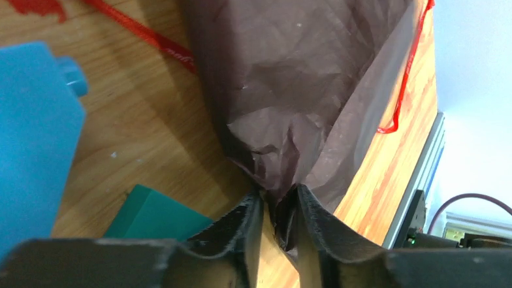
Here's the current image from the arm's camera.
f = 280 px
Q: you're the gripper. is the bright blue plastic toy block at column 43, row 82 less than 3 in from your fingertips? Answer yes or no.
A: No
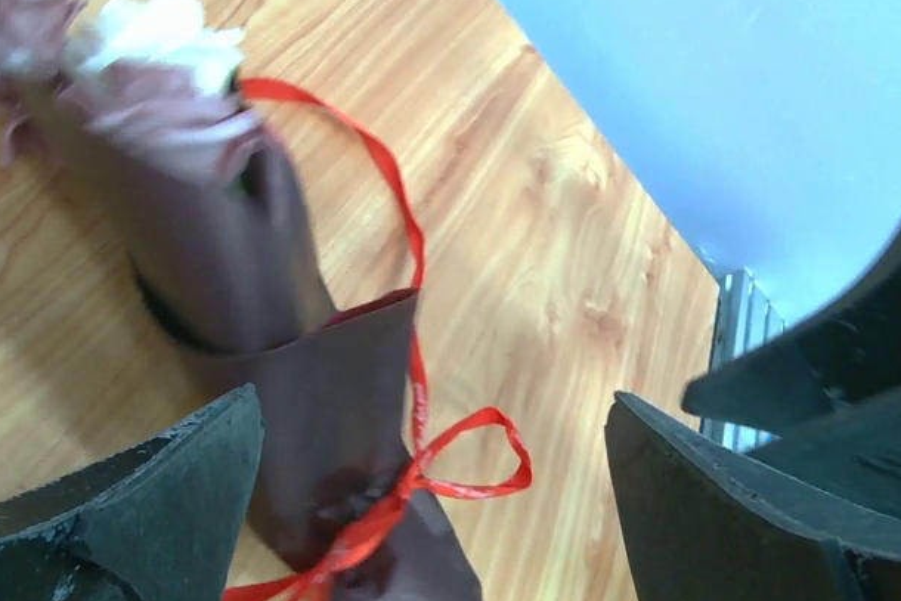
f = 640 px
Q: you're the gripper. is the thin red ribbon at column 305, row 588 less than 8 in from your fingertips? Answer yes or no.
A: Yes
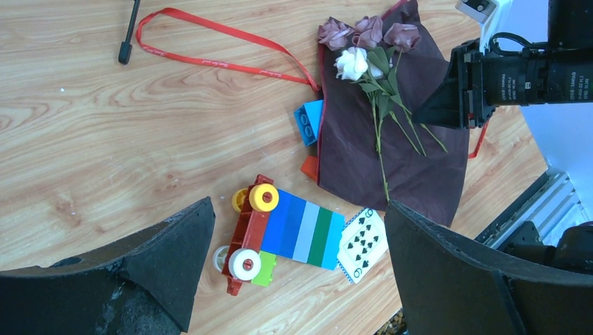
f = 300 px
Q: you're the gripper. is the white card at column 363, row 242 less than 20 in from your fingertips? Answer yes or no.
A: Yes
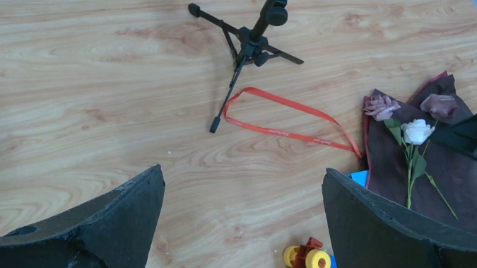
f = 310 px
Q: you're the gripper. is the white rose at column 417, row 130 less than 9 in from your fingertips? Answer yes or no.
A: No
